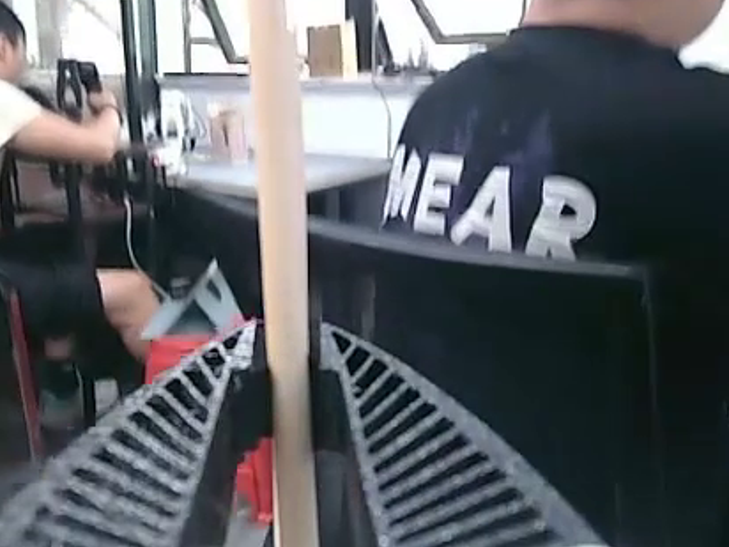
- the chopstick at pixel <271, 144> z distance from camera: 130 millimetres.
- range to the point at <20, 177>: 2034 millimetres.
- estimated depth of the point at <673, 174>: 550 millimetres.
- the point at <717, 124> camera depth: 545 millimetres.
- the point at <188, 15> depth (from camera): 2974 millimetres.
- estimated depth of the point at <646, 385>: 547 millimetres.
